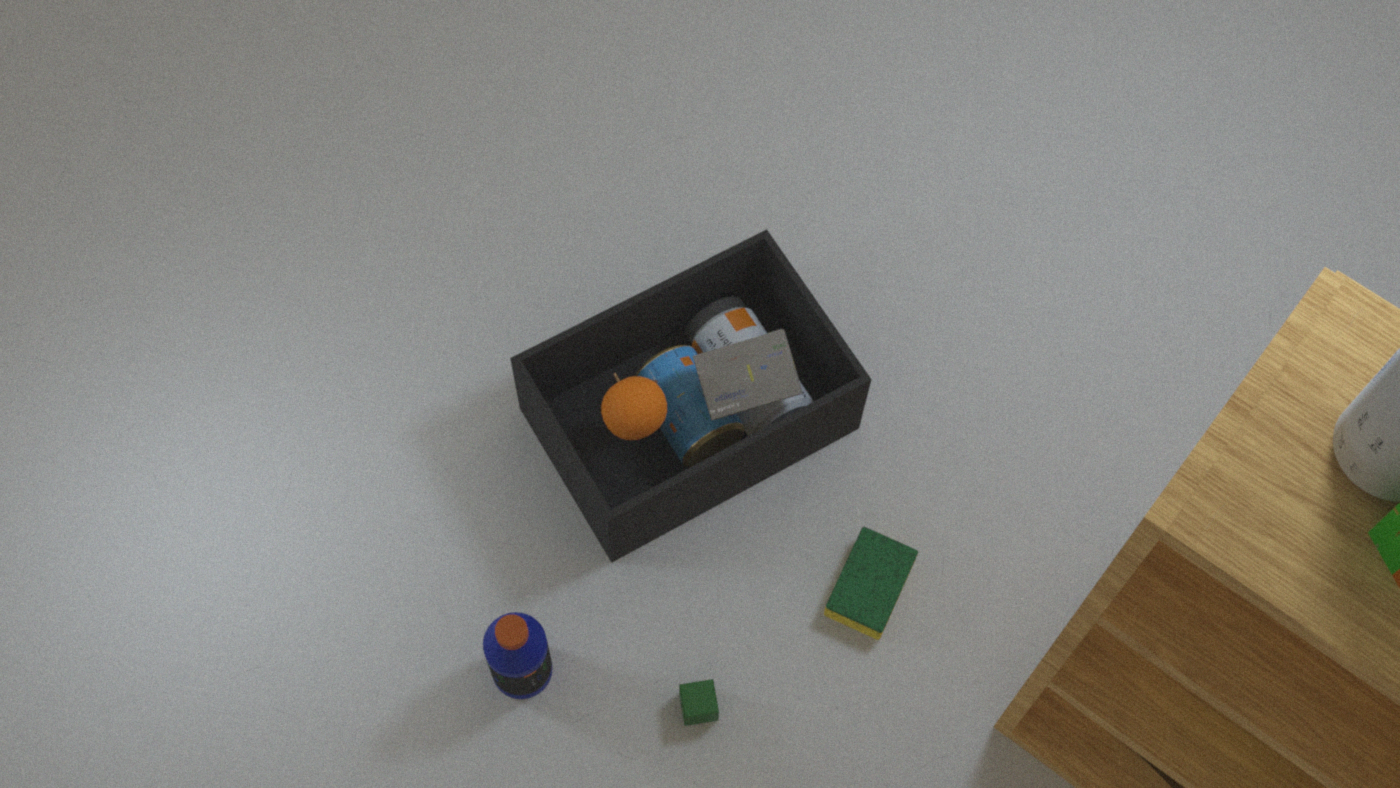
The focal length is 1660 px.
From this vantage point, how far off is the spot at pixel x=1209, y=445 (m)? Tell me briefly.
Roughly 1.13 meters.
So how far away from us is the cube @ x=698, y=702 in this picture (m)? Answer in a sentence.
The cube @ x=698, y=702 sits about 1.59 meters away.
Looking at this photo, is the spot at pixel x=1291, y=392 or the bottle @ x=518, y=655 farther from where the picture was taken? Answer in a sentence.
I think the bottle @ x=518, y=655.
What distance is the box @ x=747, y=374 from the camera at (m)? Tell me briefly.
1.64 meters, roughly.
Where along the depth axis is the spot at pixel x=1241, y=748, counting from the camera (m)? Tell me briefly.
Roughly 1.41 meters.
camera to the sponge @ x=870, y=583 distance pls
Measure in m. Answer in a sentence.
It's about 1.65 meters away.
How far is the spot at pixel x=622, y=375 from me, looking through this camera (m)? Tell me briefly.
1.78 meters.
Between the spot at pixel x=1385, y=645 and the spot at pixel x=386, y=300, which is nearer the lens? Answer in a sentence.
The nearer one is the spot at pixel x=1385, y=645.
